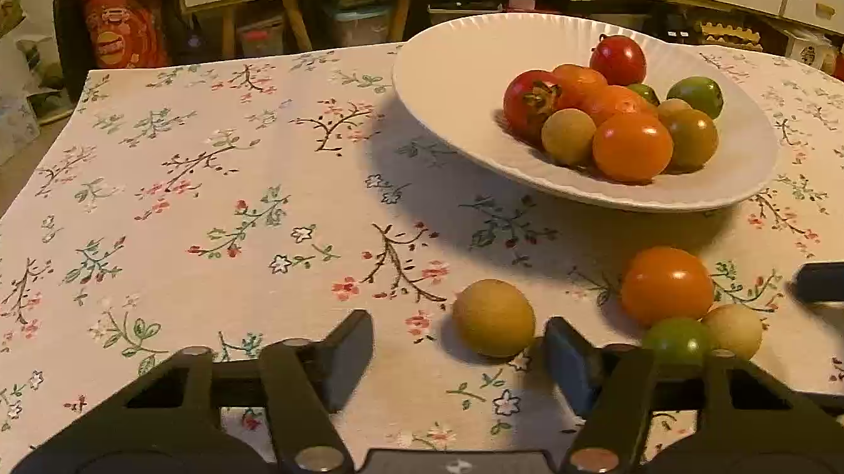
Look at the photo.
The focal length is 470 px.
After rotating the photo 90 degrees counterclockwise, is the green fruit seen at (699, 92) higher or lower than the tan round fruit seen at (567, 132)? higher
Pulled directly away from the camera, would the green fruit seen at (699, 92) lead the way ahead of the pale yellow fruit seen at (494, 318)? yes
Looking from the camera, where would a wedge on the green fruit seen at (699, 92) stop it from drifting sideways into the pale yellow fruit seen at (494, 318), left or right? left
